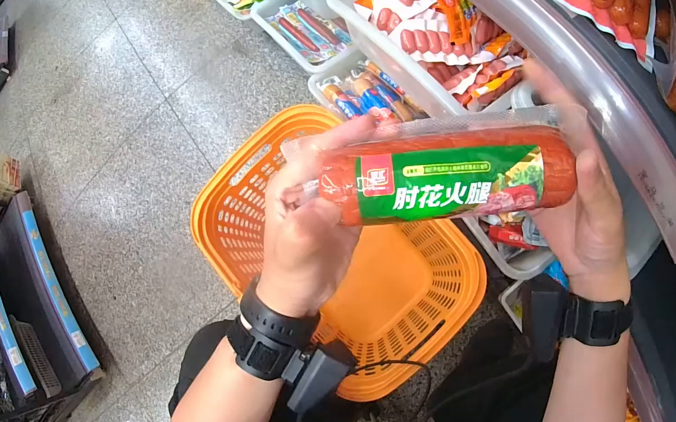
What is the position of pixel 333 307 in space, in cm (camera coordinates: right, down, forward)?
(-1.1, 22.0, 76.7)

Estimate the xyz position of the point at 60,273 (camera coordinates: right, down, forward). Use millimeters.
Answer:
(-897, 174, 835)

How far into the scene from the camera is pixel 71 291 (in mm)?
828

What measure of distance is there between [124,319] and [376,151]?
3.102 feet

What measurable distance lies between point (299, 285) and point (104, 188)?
96.3cm

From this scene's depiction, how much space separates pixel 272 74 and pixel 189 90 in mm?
255

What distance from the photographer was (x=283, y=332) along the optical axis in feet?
0.79

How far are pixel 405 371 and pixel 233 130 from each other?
69.6 cm

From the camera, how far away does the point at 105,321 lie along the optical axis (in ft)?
2.66

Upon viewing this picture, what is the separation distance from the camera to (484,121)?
0.599 ft

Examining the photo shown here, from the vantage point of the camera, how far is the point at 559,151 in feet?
0.51

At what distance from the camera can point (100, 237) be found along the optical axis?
85.3 centimetres

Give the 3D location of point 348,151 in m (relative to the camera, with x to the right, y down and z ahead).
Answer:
(0.005, -0.032, 0.184)

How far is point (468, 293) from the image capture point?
0.49 metres

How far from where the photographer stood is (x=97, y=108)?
3.082ft

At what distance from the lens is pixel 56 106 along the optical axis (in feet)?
3.21

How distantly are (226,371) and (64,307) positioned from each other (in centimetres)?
87.1
